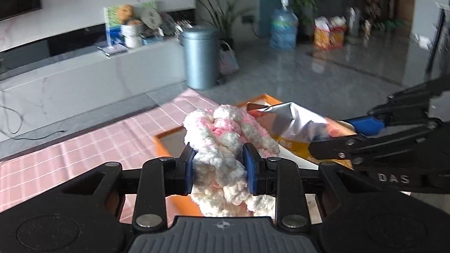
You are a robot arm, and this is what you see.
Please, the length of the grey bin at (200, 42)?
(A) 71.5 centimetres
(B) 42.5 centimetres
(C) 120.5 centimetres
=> (B)
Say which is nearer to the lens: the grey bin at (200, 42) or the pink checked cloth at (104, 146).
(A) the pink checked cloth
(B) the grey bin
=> (A)
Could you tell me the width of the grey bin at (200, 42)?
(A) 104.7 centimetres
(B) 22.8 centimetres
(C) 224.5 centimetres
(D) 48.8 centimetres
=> (B)
